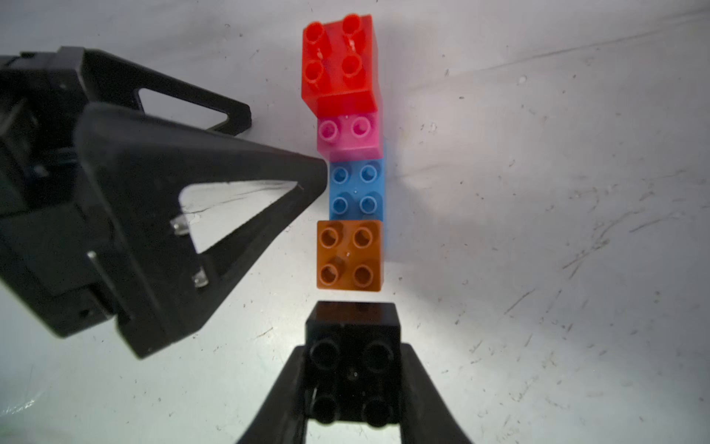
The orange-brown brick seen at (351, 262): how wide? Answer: I'd put it at 0.032m.
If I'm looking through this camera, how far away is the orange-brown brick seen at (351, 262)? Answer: Depth: 0.118m.
